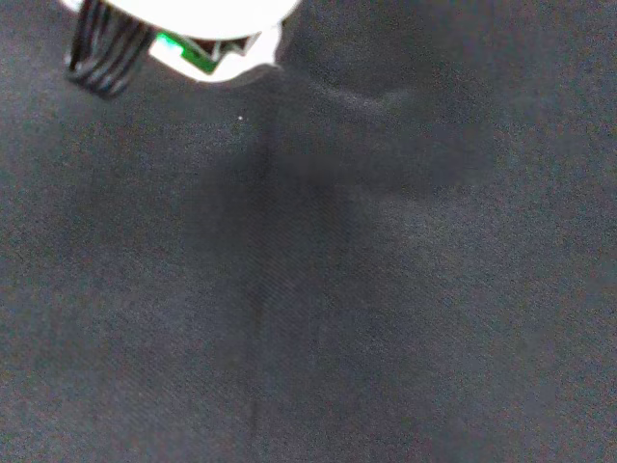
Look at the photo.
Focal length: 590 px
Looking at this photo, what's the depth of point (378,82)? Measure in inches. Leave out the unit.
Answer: 6
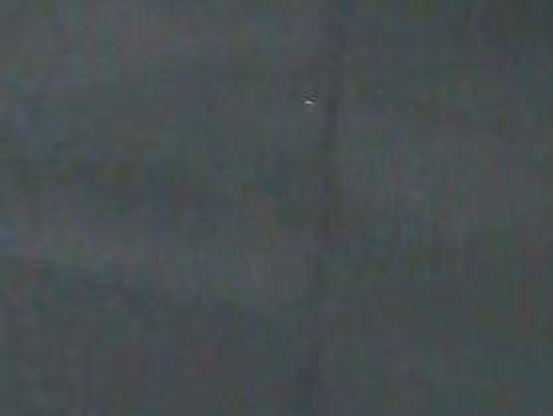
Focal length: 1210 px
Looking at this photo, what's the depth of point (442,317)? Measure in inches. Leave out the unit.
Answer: 12
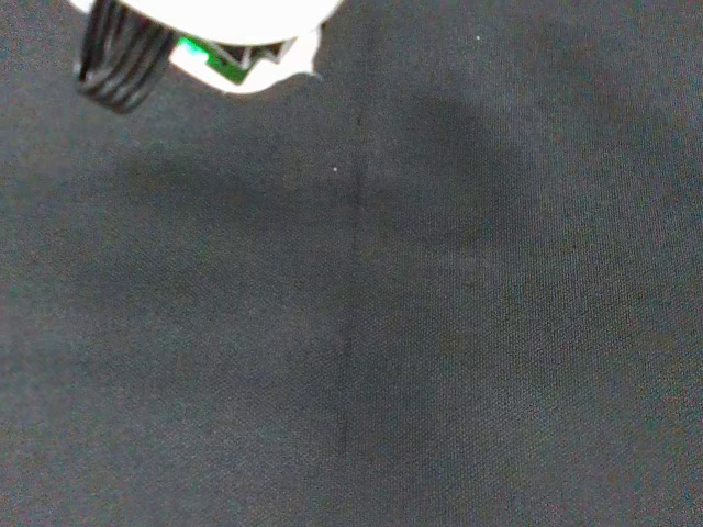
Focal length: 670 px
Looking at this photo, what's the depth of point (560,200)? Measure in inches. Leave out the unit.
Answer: 7
